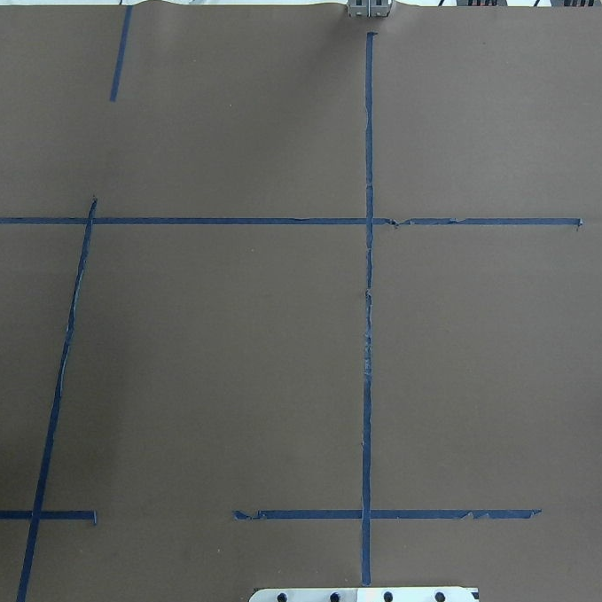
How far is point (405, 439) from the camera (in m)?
0.789
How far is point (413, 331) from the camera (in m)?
0.844
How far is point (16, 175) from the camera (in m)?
0.925
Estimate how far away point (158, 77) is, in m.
0.980
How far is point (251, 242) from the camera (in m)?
0.890
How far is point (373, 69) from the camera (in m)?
0.992
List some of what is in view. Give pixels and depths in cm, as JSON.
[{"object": "white pedestal column with base", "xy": [316, 600], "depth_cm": 71.0}]
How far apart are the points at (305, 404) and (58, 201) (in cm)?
47.6
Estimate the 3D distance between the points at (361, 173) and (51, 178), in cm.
46.1
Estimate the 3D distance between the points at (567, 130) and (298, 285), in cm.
48.0
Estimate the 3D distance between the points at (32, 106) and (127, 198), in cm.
24.1
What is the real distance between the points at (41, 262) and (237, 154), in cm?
31.5
